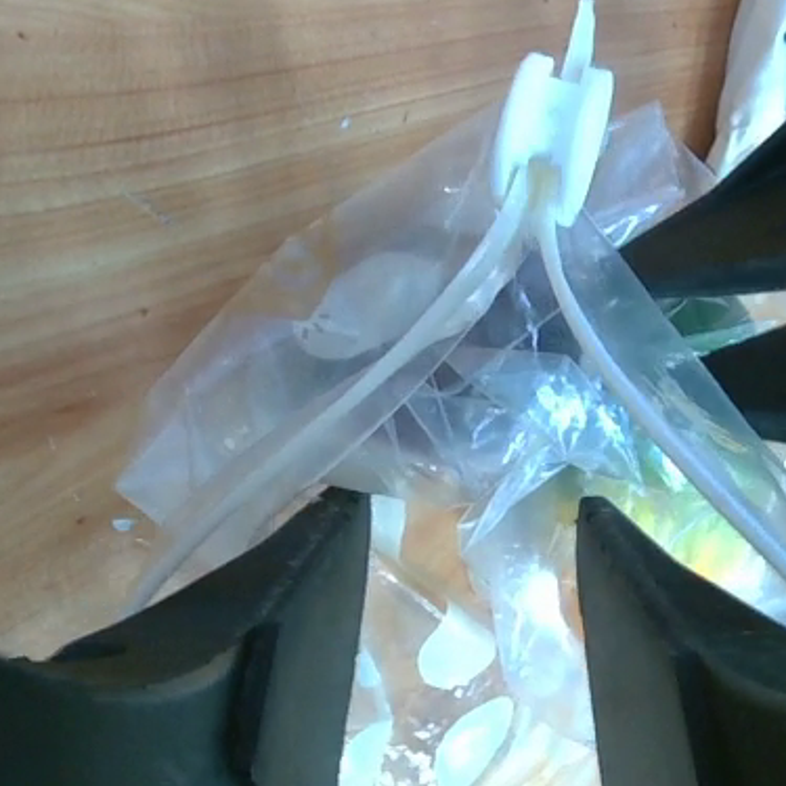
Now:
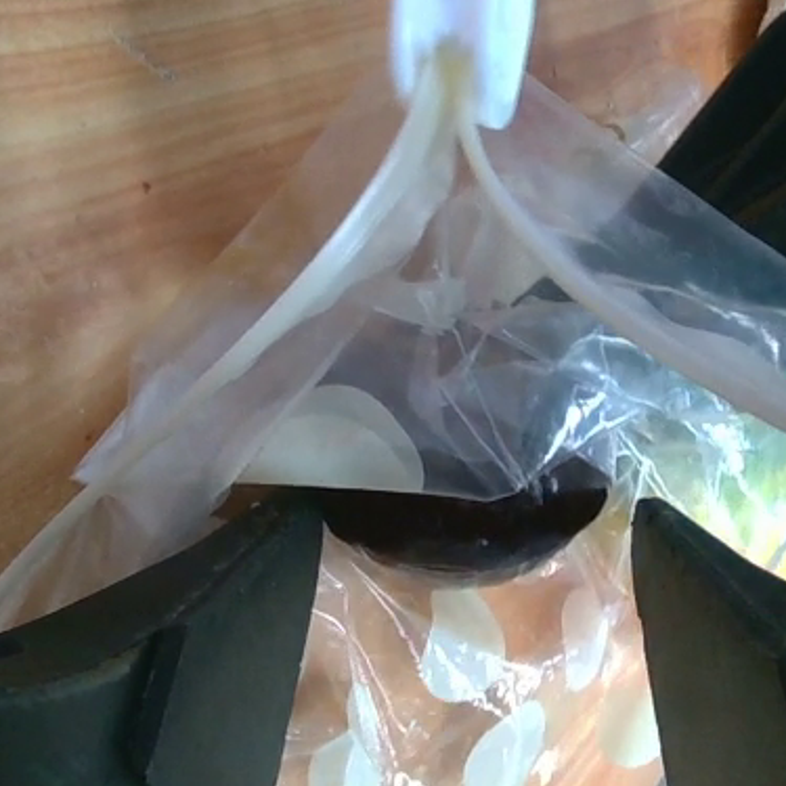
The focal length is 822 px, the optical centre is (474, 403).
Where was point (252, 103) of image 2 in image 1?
[238, 241]
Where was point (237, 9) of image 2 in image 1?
[230, 165]
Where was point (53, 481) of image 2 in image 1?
[48, 556]
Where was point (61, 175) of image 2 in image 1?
[73, 304]
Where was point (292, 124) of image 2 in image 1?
[272, 257]
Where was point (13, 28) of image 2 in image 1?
[44, 190]
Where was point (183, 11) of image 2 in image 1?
[184, 169]
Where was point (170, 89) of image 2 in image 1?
[169, 232]
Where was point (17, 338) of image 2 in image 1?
[26, 438]
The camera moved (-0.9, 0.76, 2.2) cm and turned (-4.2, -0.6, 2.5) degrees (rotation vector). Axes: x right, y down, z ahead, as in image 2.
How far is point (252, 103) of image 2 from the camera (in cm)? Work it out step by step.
In image 1: (238, 241)
Lens distortion: small
Corrected for the turn = (238, 241) rotated by (4.2, 0.6, -2.5) degrees = (235, 188)
Disparity in y = 188 − 103 = 85 px
Pixels from centre = 188 − 403 = -215 px
Depth = (focal length × move down − pixels from centre × move ahead) ÷ disparity = (822 × 0.76 − (-215) × 2.2) ÷ 85 = (624.72 − (-473)) ÷ 85 = 1097.72 ÷ 85 = 12.9 cm
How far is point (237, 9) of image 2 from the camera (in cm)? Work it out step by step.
In image 1: (230, 165)
Lens distortion: small
Corrected for the turn = (230, 165) rotated by (4.2, 0.6, -2.5) degrees = (222, 110)
Disparity in y = 110 − 9 = 101 px
Pixels from centre = 110 − 403 = -293 px
Depth = (focal length × move down − pixels from centre × move ahead) ÷ disparity = (822 × 0.76 − (-293) × 2.2) ÷ 101 = (624.72 − (-644.6)) ÷ 101 = 1269.32 ÷ 101 = 12.6 cm
